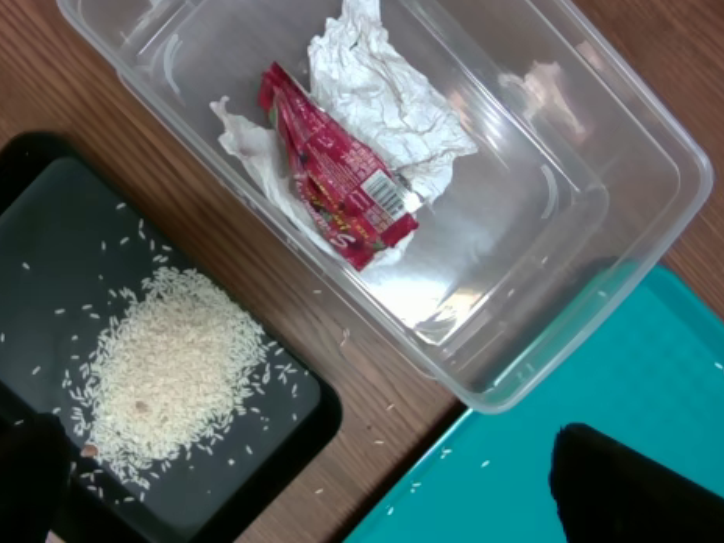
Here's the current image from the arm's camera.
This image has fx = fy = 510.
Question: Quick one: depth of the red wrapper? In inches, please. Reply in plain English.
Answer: Somewhere near 12.4in.

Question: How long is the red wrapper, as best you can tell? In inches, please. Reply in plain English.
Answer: Roughly 5.1in at its longest.

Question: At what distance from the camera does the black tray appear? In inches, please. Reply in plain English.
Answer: It's about 13.4in away.

